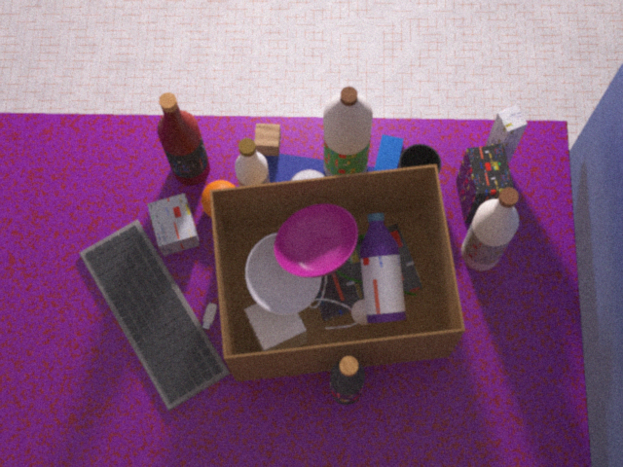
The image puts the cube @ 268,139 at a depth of 1.9 meters.
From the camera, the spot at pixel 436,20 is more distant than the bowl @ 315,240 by 1.1 meters.
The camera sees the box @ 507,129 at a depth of 1.7 meters.
